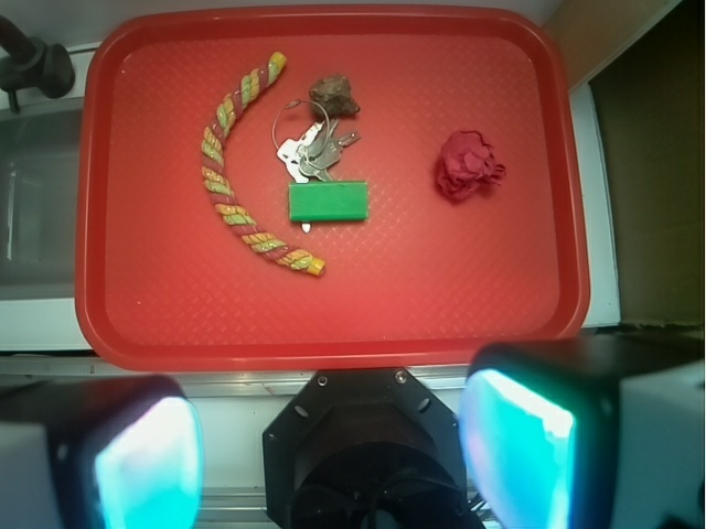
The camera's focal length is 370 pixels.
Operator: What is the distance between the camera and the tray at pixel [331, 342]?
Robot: 30 cm
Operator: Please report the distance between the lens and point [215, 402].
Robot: 29 cm
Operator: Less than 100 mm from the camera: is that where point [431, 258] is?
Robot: no
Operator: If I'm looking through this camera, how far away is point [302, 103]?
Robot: 31 cm
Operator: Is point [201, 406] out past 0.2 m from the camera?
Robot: yes
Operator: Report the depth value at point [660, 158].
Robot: 26 cm
